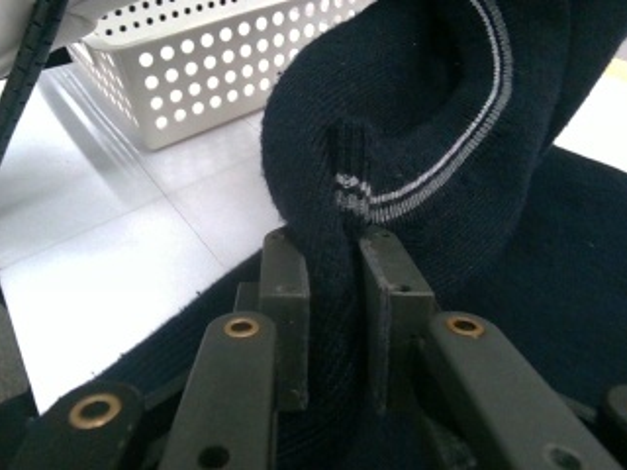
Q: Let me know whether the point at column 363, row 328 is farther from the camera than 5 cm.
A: Yep.
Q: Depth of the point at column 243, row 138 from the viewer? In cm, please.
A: ~32.7 cm.
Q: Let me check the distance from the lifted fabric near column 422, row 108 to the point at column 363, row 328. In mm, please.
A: ~102 mm.
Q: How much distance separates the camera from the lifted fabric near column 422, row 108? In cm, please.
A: ~16.2 cm.
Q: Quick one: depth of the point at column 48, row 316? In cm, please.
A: ~21.6 cm.
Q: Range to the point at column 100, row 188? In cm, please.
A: ~28.4 cm.
